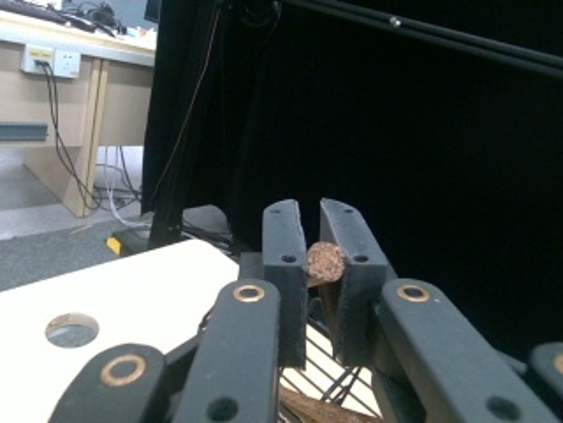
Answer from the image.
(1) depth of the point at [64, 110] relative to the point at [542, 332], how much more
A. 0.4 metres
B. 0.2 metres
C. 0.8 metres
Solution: A
